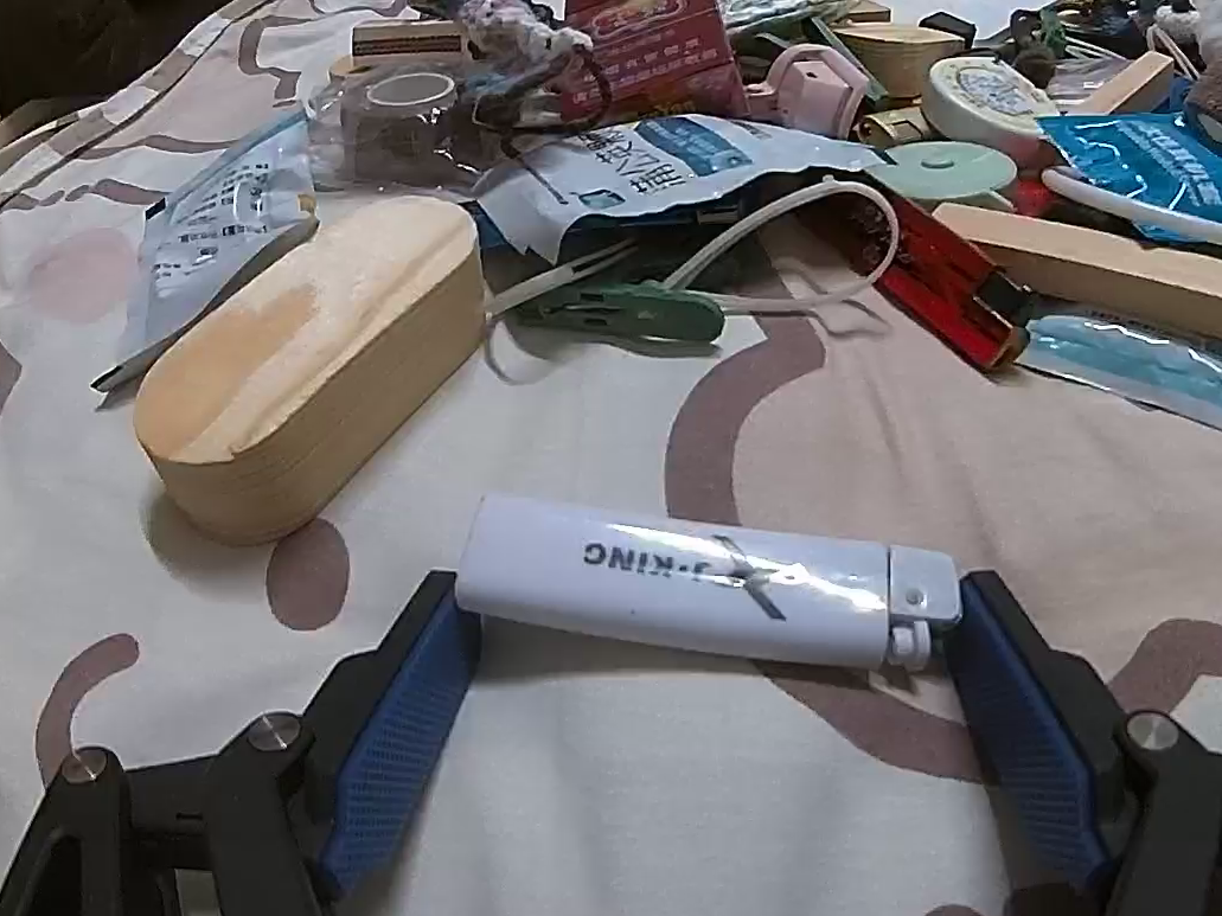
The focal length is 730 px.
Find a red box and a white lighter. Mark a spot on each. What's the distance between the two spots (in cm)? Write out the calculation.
Red box: at (652, 15), depth ≈ 21.5 cm
White lighter: at (560, 567), depth ≈ 9.8 cm
Offset across the image ≈ 14.8 cm
Depth offset = 21.5 − 9.8 = 11.7 cm
Distance = √(offset across the image² + depth offset²) = √(14.8² + 11.7²) = 18.9 cm
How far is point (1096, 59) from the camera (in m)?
0.276
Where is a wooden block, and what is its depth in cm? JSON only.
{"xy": [1172, 289], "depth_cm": 14.0}
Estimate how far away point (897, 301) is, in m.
0.166
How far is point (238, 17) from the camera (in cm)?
30.6
